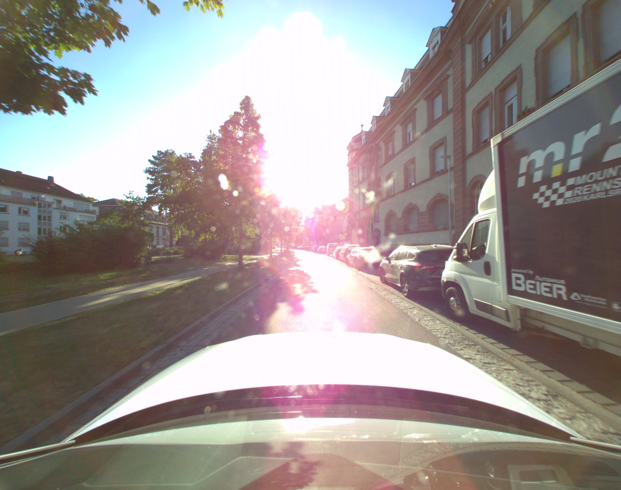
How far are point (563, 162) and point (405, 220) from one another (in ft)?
70.7

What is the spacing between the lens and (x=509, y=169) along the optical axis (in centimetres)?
305

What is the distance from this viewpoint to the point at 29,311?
16.4 ft

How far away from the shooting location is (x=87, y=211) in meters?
53.8

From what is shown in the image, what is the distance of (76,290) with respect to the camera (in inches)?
291

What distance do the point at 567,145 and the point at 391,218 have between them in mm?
24828

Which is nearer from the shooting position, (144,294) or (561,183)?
(561,183)

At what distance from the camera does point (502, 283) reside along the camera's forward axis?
3.27 m

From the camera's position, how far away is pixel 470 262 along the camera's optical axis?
164 inches

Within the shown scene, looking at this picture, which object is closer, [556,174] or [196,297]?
[556,174]

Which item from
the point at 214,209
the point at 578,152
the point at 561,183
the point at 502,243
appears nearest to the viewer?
the point at 578,152

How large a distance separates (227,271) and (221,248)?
11.1 meters

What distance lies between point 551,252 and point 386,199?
25.2 meters

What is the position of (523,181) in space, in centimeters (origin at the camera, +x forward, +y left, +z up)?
(285, -256, 76)

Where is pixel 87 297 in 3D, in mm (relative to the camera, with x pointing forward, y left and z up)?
(6272, 6146, -1441)

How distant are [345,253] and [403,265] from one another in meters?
13.5

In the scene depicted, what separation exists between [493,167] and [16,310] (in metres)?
9.56

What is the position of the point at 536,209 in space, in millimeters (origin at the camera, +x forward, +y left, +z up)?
(2700, -2577, 387)

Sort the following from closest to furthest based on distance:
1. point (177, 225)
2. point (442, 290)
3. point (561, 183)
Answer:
point (561, 183) < point (442, 290) < point (177, 225)

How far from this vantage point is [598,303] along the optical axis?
6.99 ft

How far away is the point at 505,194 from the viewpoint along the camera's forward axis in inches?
122

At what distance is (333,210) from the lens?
77987 mm

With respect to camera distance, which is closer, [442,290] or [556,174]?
[556,174]
